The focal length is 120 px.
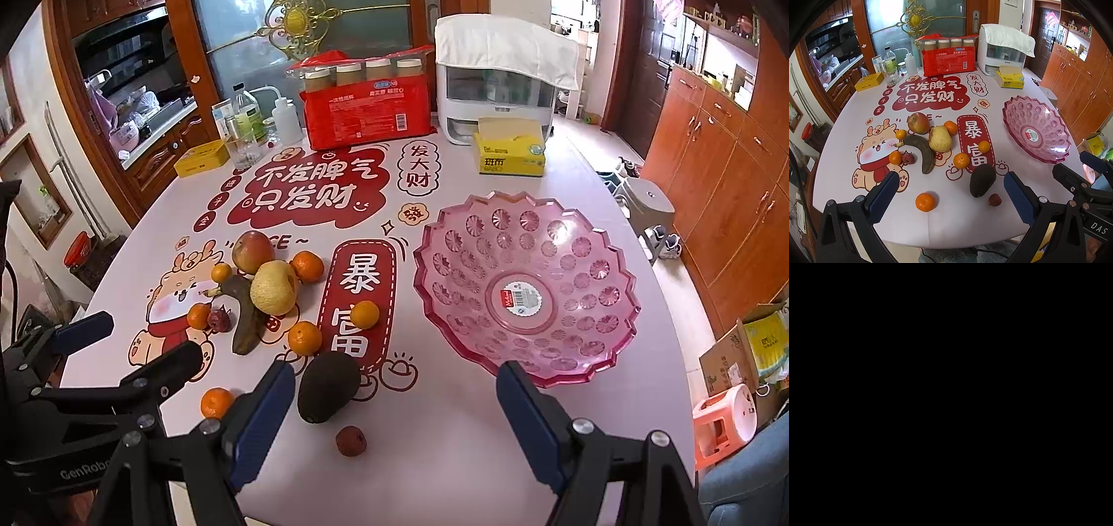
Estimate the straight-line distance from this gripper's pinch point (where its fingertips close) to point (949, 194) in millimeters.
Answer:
186

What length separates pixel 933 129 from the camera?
32.2 cm

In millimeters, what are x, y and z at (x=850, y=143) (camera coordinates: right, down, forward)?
(-394, 26, 372)

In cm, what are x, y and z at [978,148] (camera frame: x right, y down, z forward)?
(7.9, 3.2, 33.7)

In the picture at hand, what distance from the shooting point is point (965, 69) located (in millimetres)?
614

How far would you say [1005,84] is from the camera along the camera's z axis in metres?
0.520

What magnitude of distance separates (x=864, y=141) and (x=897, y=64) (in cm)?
50.3

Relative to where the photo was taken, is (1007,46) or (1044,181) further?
(1007,46)

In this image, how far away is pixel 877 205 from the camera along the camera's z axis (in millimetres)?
66

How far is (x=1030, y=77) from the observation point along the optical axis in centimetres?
213.2

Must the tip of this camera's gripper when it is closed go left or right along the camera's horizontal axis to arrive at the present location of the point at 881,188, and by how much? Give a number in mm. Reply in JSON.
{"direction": "left", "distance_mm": 52}

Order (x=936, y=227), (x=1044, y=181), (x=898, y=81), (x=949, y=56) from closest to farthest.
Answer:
1. (x=936, y=227)
2. (x=1044, y=181)
3. (x=949, y=56)
4. (x=898, y=81)

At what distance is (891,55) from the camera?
0.555m

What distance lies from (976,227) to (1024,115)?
0.401m

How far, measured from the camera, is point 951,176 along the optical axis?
31.0 centimetres

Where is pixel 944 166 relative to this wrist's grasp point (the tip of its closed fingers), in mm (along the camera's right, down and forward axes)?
(-15, 44, 196)

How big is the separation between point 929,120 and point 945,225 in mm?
325

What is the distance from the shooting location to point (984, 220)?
9.45 inches

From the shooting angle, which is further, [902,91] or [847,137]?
[902,91]

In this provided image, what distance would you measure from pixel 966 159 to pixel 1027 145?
0.700 ft

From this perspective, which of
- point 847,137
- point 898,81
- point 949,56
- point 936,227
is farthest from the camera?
point 898,81

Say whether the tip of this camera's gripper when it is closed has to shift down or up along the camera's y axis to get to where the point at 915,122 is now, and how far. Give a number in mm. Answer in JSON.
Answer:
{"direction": "up", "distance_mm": 77}

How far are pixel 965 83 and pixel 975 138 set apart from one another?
32.1 cm

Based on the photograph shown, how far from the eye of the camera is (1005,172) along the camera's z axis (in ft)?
1.014

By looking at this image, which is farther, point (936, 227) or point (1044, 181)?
point (1044, 181)

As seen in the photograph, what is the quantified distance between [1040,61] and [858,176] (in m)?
3.493

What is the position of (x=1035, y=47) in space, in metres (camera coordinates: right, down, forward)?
(2.102, -2.208, 1.892)
